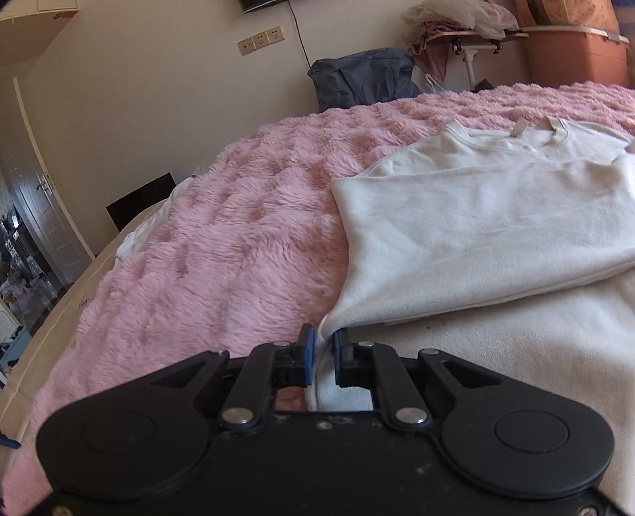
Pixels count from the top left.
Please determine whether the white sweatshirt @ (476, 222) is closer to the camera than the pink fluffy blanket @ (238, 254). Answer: yes
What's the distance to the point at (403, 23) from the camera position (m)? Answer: Around 1.146 metres.
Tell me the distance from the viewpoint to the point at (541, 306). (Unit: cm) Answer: Estimated at 12.9 centimetres.
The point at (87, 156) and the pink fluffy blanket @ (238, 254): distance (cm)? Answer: Best guess: 226.8 centimetres.
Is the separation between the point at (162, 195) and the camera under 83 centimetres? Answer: no
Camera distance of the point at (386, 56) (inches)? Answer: It's 44.4 inches away.
